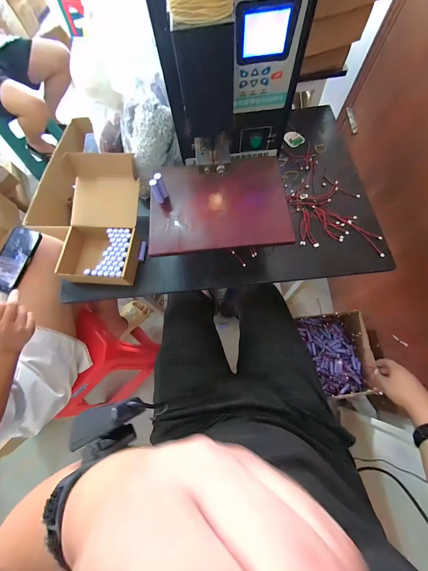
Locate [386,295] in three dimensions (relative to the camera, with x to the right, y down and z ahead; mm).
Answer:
(620, 37, 767)

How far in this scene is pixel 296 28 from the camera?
12.39 inches

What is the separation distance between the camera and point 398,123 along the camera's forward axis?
68.3 cm

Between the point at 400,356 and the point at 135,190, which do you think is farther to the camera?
the point at 400,356

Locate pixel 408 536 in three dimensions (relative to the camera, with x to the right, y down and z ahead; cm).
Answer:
(53.7, 69.2, 58.9)

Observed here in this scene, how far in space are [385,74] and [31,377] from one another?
54.63 inches

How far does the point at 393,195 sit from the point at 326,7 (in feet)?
1.71

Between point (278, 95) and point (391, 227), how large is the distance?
60.1 centimetres

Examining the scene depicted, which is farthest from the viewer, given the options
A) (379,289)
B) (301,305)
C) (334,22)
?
(301,305)

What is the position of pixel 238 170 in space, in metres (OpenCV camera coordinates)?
(0.052, -0.238, 0.441)

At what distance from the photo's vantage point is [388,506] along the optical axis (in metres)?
0.64

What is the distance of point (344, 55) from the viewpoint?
2.031 ft

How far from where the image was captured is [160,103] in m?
0.42

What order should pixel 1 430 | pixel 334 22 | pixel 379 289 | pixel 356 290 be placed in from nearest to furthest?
pixel 1 430 < pixel 334 22 < pixel 379 289 < pixel 356 290

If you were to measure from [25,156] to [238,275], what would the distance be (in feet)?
5.64

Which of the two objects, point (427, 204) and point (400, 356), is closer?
point (427, 204)

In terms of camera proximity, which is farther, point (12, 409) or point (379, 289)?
point (379, 289)

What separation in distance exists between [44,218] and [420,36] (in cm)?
146.4

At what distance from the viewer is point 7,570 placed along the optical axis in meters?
0.58

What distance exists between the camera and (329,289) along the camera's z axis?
115.3 cm

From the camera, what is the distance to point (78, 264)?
21.24 inches

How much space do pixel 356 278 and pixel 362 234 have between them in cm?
44.4

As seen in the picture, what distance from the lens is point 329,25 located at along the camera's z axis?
0.54 meters
